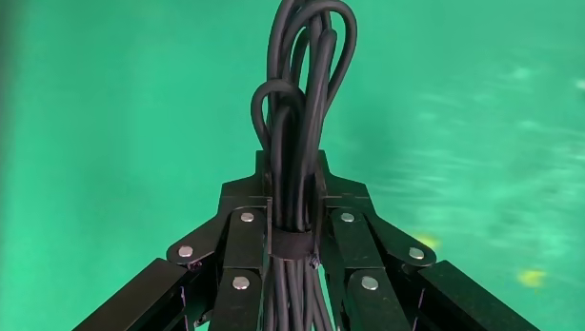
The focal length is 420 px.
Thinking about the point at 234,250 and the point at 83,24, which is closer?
the point at 234,250

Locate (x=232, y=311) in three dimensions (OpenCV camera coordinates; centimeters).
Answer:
(-1.3, 3.1, 8.7)

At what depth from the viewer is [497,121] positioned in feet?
0.882

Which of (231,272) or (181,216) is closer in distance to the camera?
(231,272)

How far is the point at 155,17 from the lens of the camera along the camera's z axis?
25.8 centimetres

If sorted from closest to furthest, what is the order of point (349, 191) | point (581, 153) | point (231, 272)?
point (231, 272), point (349, 191), point (581, 153)

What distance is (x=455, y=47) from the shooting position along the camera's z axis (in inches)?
10.45

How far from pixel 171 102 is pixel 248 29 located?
0.070 metres

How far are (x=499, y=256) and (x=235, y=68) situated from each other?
21.6cm

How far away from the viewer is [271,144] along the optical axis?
15.1cm

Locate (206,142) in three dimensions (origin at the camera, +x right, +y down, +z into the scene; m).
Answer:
(-0.058, -0.016, 0.274)

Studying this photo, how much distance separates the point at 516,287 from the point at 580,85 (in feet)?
0.449

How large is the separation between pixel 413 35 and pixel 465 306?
214mm

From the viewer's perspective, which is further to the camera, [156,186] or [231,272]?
[156,186]

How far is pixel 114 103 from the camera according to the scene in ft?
0.901

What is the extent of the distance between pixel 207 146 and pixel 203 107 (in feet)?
0.086

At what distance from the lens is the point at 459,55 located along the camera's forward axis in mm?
266

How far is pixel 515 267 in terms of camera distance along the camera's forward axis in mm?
286

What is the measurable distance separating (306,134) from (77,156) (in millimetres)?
215

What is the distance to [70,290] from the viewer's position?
1.022 ft

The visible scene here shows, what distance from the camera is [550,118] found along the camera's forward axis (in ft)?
0.863

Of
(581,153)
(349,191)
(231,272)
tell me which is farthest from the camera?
(581,153)

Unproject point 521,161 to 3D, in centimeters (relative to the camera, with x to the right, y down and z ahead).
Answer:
(14.5, -0.3, 27.1)
